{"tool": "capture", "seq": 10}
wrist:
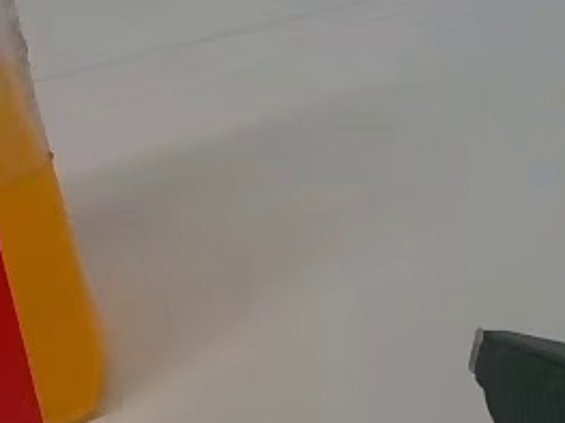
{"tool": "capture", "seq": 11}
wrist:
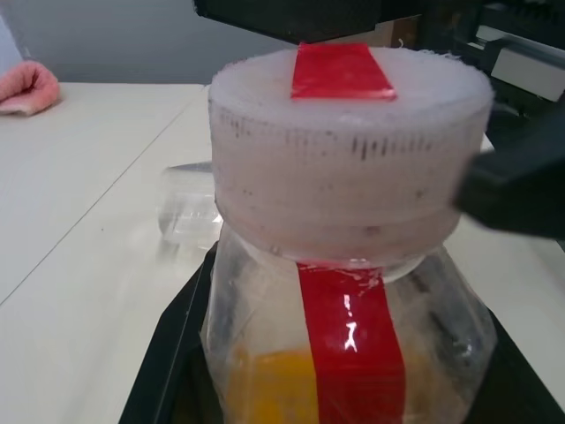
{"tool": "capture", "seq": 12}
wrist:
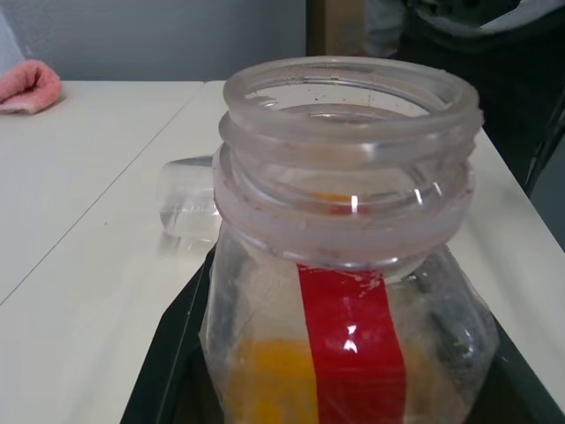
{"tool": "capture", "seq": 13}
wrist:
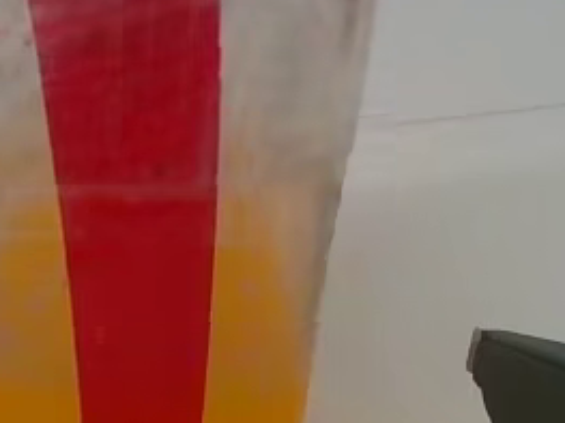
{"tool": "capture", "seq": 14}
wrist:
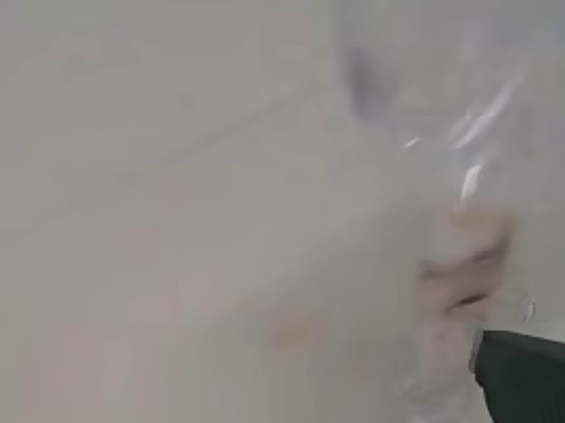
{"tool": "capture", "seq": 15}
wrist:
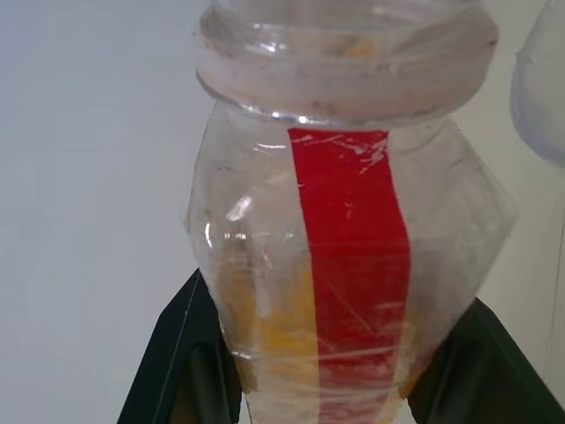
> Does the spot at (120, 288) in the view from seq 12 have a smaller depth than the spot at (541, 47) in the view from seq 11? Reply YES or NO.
NO
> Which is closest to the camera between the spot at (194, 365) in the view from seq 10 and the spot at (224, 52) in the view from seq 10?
the spot at (194, 365) in the view from seq 10
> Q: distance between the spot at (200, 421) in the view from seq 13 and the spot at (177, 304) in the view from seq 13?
1.5 cm
